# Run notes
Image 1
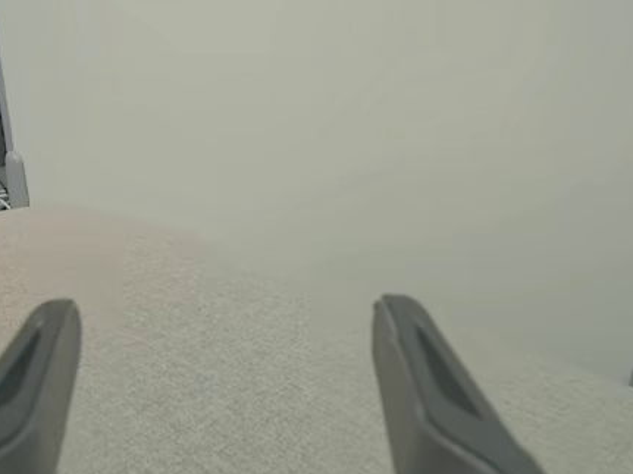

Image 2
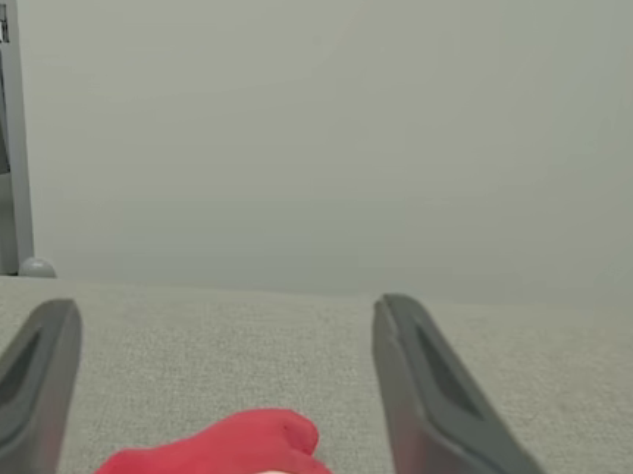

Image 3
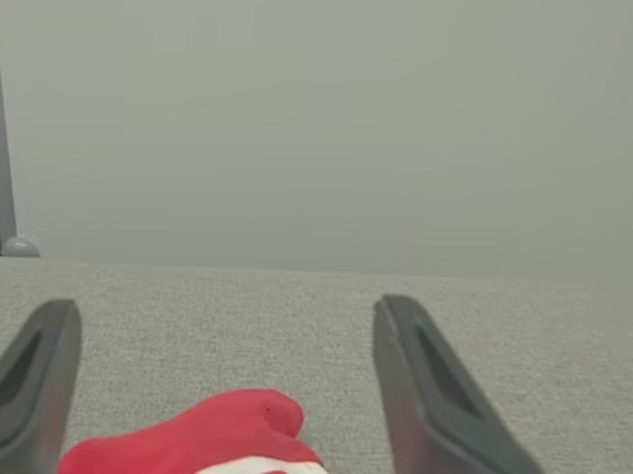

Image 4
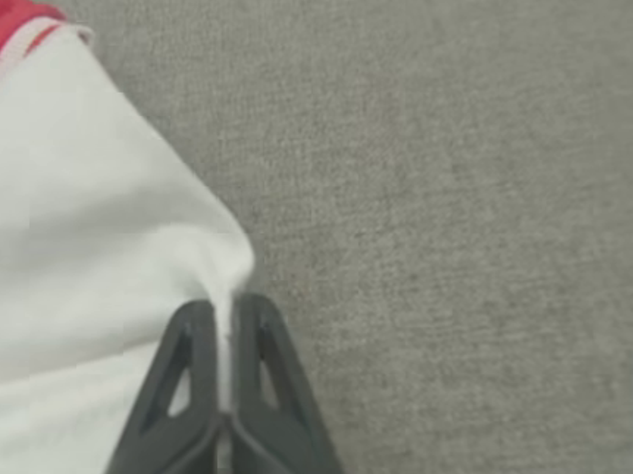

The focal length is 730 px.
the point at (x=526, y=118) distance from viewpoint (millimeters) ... 134
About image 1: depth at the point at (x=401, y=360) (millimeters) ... 91
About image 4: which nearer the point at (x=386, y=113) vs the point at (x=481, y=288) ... point at (x=481, y=288)
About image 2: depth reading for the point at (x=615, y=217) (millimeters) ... 747
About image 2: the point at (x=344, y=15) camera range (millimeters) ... 655
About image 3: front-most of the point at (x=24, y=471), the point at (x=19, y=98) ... point at (x=24, y=471)
